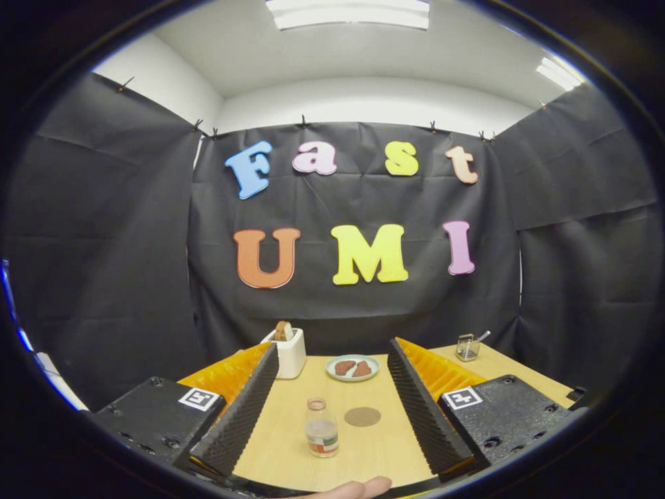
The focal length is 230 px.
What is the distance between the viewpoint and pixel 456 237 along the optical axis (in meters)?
0.998

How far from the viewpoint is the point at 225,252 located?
0.999 metres

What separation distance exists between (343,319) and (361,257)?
31.9cm

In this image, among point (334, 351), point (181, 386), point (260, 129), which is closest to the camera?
point (181, 386)

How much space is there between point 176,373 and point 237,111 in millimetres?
1874

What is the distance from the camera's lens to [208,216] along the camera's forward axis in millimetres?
999

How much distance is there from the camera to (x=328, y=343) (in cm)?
92.3

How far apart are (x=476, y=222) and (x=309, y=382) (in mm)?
1116

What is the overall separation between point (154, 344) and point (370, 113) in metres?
1.842

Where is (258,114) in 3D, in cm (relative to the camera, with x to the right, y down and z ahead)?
(-50.4, -106.2, 122.2)

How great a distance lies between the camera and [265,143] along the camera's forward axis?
42.47 inches

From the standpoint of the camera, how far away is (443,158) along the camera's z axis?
3.494ft

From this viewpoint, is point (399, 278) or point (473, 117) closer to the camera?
point (399, 278)

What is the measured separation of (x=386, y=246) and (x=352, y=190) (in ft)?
1.117

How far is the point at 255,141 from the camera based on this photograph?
1090 mm

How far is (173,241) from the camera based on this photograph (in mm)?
887

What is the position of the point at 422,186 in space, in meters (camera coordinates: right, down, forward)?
(0.451, -0.367, 1.047)

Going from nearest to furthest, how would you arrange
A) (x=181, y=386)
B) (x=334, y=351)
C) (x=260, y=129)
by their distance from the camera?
1. (x=181, y=386)
2. (x=334, y=351)
3. (x=260, y=129)

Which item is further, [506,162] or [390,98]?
[390,98]

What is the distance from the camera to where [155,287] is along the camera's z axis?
753 millimetres

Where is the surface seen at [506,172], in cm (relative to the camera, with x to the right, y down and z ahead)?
(107.5, -56.6, 101.9)

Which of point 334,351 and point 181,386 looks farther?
point 334,351

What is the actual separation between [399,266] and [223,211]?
2.955 feet
